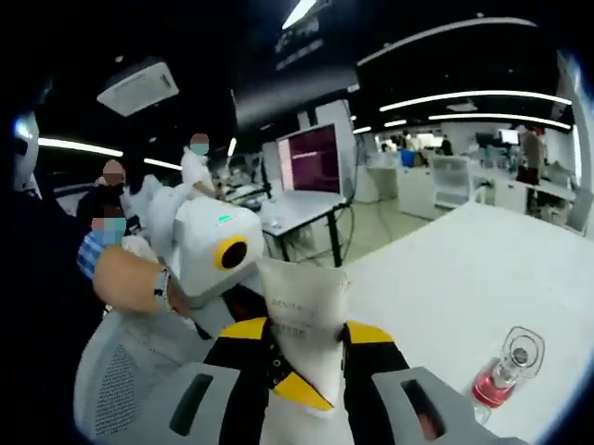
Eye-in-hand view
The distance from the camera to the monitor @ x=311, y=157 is 62.8 cm.
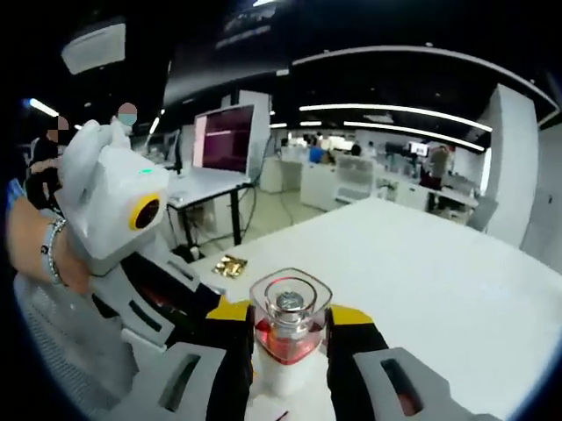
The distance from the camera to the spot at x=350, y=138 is 423.5 cm.
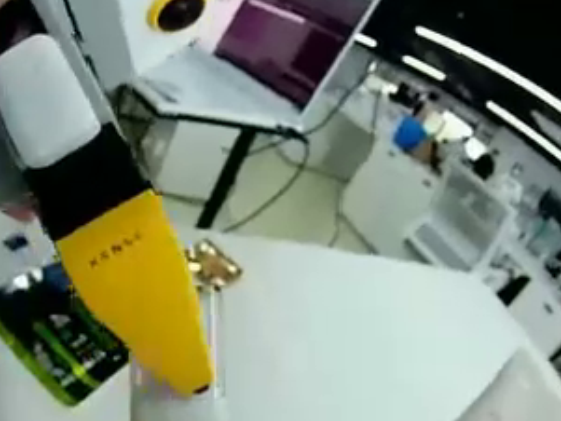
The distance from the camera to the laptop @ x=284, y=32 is 61.2 cm.
